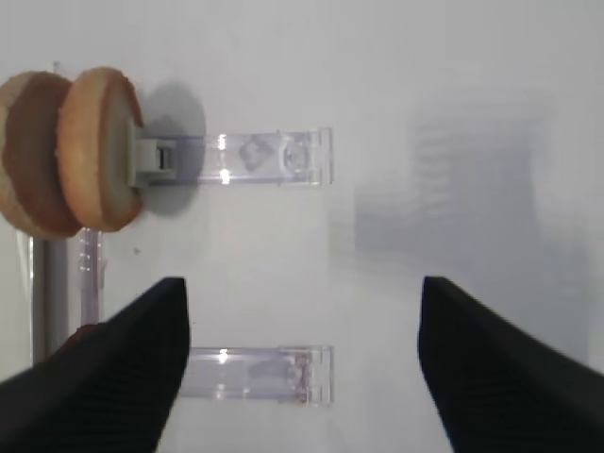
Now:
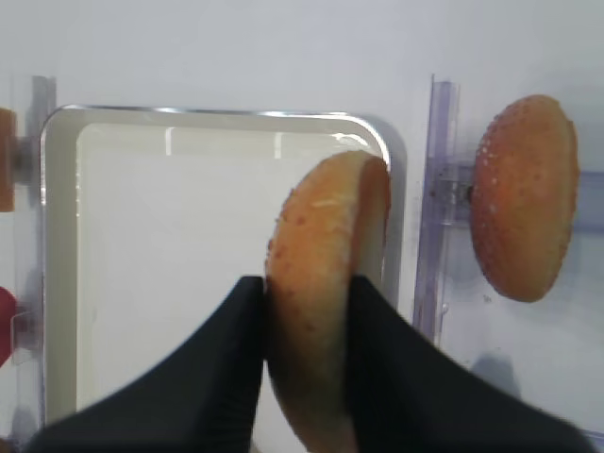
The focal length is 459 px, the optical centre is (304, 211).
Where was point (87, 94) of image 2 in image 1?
out of view
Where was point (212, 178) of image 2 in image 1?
out of view
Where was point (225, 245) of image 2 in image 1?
out of view
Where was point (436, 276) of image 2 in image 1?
[97, 238]
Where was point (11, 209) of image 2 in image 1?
out of view
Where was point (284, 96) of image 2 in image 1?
out of view
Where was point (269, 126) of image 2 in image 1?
out of view
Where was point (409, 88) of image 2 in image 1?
hidden
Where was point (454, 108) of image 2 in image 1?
hidden
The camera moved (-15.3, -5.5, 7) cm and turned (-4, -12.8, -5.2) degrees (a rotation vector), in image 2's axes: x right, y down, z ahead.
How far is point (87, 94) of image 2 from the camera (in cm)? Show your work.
Match in image 1: out of view, so can't triangulate
Depth ~ 35.8 cm
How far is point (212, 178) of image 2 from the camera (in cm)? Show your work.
Match in image 1: out of view, so can't triangulate
Depth ~ 32.8 cm
